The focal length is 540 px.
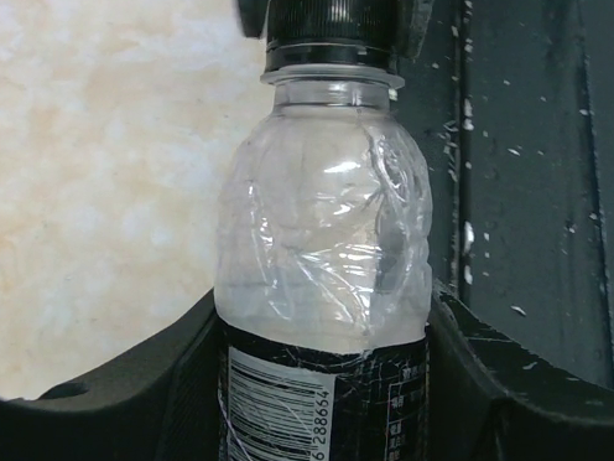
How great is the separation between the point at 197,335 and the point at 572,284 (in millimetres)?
190

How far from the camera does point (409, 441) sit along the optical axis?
10.7 centimetres

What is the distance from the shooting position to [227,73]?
272 millimetres

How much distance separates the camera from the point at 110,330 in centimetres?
23.1

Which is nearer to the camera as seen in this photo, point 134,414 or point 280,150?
point 134,414

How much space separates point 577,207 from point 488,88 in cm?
7.4

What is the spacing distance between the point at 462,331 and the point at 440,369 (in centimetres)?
1.2

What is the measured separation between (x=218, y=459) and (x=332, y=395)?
0.101ft

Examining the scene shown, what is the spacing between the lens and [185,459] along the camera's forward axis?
8.5 centimetres

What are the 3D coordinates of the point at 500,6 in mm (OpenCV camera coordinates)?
(106, -122, 283)

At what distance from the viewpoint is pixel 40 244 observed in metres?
0.24

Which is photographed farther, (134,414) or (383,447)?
(383,447)

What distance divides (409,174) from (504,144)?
0.17 meters

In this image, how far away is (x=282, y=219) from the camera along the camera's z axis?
0.343 ft

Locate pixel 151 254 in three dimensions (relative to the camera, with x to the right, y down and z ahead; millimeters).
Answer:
(-69, 11, 241)

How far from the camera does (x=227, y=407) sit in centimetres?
11.2

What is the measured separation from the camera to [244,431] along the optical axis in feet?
0.35

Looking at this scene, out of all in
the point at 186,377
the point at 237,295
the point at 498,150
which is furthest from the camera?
the point at 498,150

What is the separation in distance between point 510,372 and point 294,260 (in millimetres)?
43

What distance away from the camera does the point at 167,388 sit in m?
0.08

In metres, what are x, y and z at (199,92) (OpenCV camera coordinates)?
(-0.053, -0.069, 0.269)

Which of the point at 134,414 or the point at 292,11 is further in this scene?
the point at 292,11

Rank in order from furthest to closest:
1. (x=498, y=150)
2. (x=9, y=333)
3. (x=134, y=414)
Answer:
(x=498, y=150) > (x=9, y=333) > (x=134, y=414)
